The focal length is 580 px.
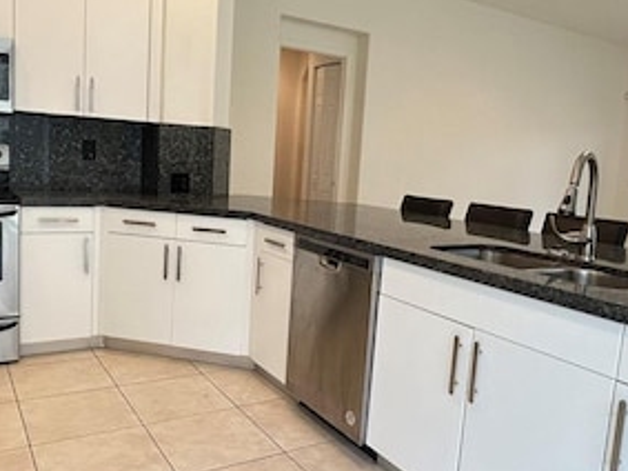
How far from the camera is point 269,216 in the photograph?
2.78 metres

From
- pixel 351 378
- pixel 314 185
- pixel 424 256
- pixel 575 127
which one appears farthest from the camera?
pixel 575 127

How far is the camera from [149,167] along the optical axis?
11.7ft

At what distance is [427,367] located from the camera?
193 cm

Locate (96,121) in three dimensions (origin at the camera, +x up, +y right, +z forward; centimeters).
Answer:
(70, -133, 350)

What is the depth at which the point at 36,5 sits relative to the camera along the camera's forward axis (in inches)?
119

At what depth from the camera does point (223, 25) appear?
134 inches

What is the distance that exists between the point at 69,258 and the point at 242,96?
240 centimetres

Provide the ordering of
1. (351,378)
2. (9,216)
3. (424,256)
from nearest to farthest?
(424,256), (351,378), (9,216)

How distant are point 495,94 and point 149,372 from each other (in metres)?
5.12

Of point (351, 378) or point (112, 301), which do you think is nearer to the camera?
point (351, 378)

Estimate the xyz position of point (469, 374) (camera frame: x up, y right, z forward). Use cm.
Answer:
(-42, 47, 178)

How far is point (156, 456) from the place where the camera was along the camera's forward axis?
85.0 inches

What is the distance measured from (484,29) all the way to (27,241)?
17.1 feet

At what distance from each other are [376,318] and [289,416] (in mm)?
740

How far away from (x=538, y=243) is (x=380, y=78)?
345cm

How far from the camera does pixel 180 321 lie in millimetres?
3064

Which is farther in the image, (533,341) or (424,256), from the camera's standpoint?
(424,256)

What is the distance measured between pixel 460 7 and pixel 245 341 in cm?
459

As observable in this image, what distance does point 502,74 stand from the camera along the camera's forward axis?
655 centimetres

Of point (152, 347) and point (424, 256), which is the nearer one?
point (424, 256)

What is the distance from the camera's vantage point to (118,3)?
10.6 feet

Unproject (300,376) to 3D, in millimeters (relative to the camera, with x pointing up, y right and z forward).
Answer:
(-619, -62, 2569)
